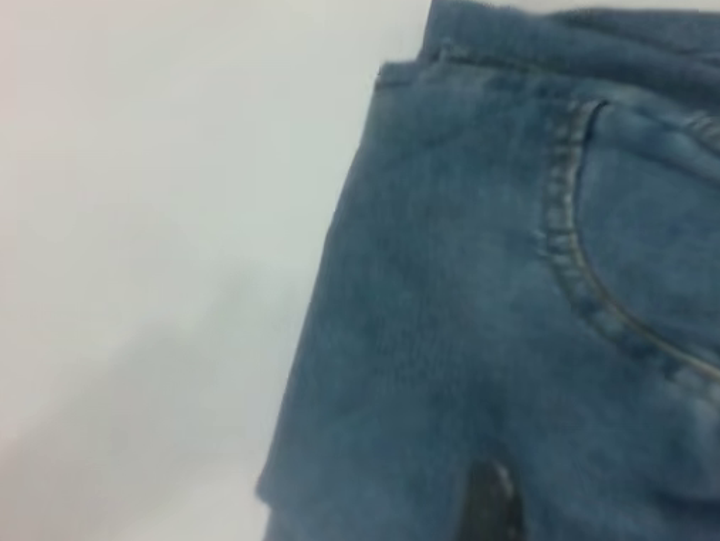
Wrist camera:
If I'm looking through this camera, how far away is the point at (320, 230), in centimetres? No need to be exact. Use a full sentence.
Along the camera's viewing axis, the point at (320, 230) is 37 centimetres out.
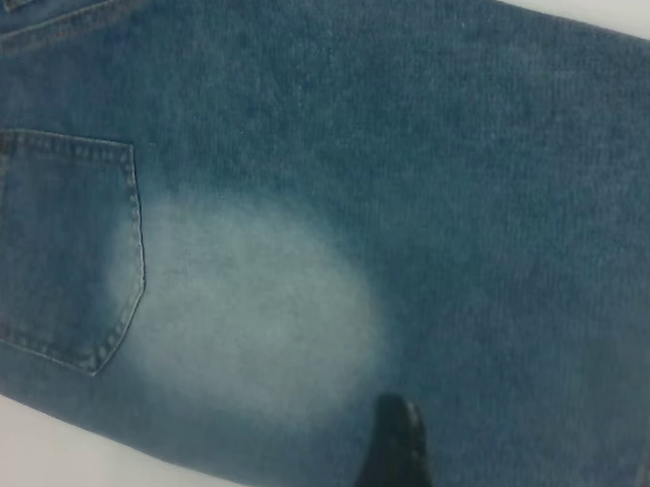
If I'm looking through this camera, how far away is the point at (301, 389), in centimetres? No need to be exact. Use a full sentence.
Along the camera's viewing axis, the point at (301, 389) is 32 centimetres out.
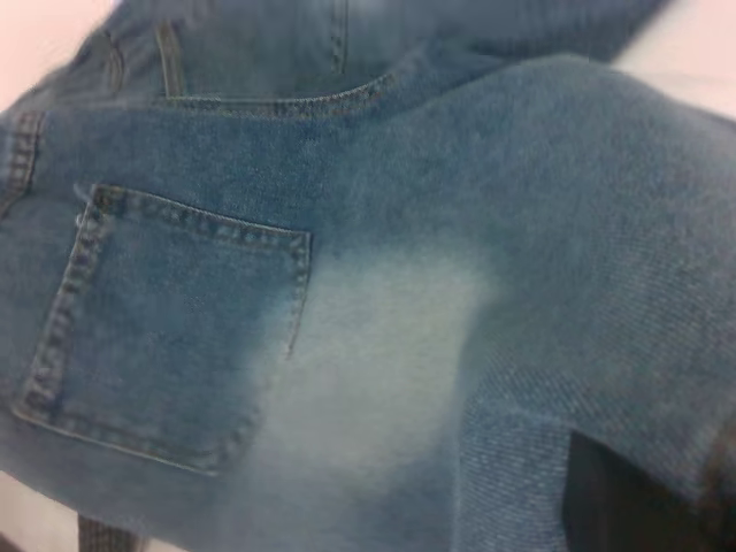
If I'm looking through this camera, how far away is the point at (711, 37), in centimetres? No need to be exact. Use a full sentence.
Along the camera's viewing axis, the point at (711, 37) is 28 centimetres out.
